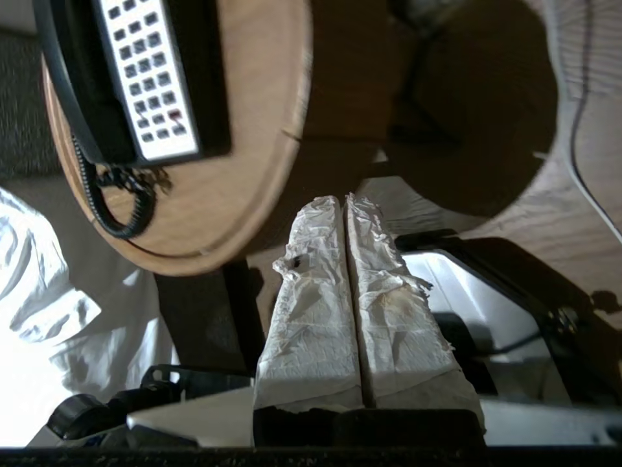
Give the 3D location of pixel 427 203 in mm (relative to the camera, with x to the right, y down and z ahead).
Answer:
(246, -64, 885)

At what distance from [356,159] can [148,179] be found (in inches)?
8.33

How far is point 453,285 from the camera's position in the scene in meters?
0.62

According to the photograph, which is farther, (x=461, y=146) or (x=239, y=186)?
(x=461, y=146)

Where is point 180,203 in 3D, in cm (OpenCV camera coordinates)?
(-13.0, -3.0, 41.1)

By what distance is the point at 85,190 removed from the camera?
19.18 inches

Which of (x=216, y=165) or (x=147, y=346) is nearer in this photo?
(x=216, y=165)

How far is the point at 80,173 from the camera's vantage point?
1.588 feet

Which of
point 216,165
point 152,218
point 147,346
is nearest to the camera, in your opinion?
point 216,165

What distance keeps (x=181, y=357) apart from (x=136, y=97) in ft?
2.38

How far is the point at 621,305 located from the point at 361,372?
845mm

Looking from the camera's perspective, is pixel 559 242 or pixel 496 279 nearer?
pixel 496 279

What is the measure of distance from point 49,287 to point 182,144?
556mm

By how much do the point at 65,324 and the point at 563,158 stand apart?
929 millimetres

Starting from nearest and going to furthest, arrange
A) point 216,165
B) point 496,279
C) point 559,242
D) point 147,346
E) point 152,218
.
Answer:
point 216,165 < point 152,218 < point 496,279 < point 559,242 < point 147,346

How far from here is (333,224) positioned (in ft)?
0.34

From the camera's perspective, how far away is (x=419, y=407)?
2.82 inches

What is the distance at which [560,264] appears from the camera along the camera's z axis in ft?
2.52

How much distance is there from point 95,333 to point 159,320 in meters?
0.14

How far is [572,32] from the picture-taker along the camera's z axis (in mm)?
684

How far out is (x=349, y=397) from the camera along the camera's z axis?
7.2cm

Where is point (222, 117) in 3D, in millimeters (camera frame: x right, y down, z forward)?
(-75, -97, 349)

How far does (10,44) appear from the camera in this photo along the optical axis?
72.0 centimetres
